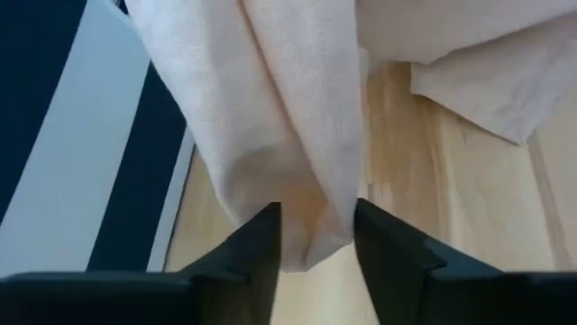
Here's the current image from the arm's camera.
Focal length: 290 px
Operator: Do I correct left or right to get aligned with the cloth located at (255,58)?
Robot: left
